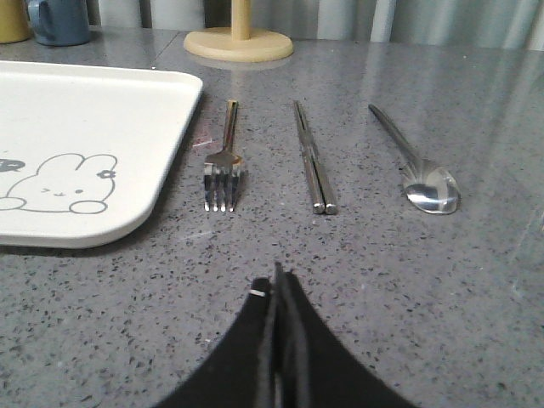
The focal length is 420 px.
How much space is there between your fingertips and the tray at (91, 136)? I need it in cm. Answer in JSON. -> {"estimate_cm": 25.7}
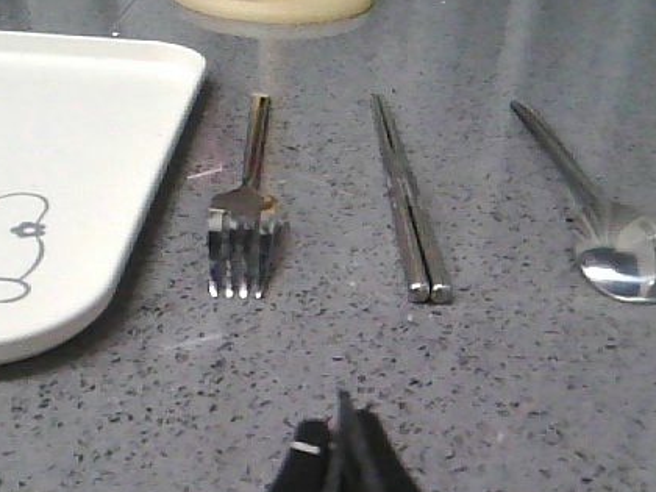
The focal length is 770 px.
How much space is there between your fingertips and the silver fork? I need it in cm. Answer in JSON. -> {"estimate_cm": 16.1}
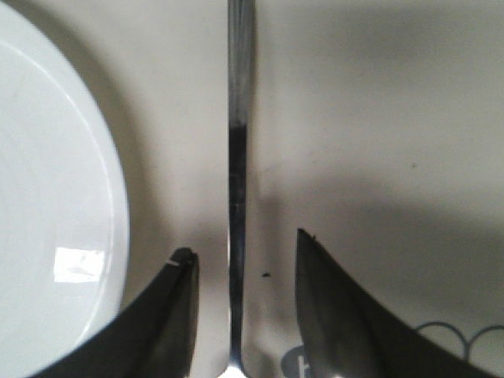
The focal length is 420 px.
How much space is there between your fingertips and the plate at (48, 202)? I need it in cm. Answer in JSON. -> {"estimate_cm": 9.0}
